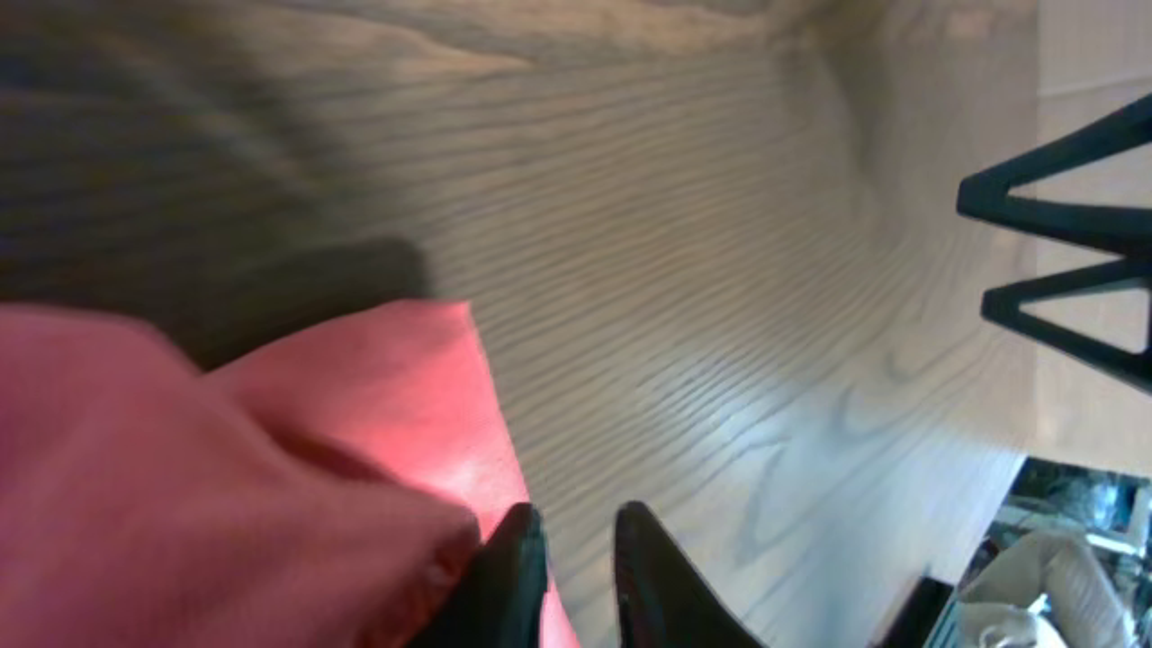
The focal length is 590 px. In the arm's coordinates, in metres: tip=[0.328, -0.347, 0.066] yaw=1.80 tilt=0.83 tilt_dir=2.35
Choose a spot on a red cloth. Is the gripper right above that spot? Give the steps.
Red cloth: pixel (272, 452)
Going straight down, the gripper lands at: (403, 454)
Gap right in the picture ≈ -0.027 m
Gap up in the picture ≈ 0.005 m
Picture right, in the arm's axes = (cos(yaw), sin(yaw)) = (cos(1.80), sin(1.80)) = (-0.227, 0.974)
Picture up, in the arm's axes = (-sin(yaw), cos(yaw)) = (-0.974, -0.227)
Move = gap right × picture right + gap up × picture up = -0.027 × (-0.227, 0.974) + 0.005 × (-0.974, -0.227) = (0.001, -0.027) m
New position = tip + move = (0.328, -0.347) + (0.001, -0.027) = (0.329, -0.374) m
Distance to move = √(0.001² + (-0.027)²) = 0.027 m
Lined up (within 0.02 m)? 0.027 ≥ 0.02, so no
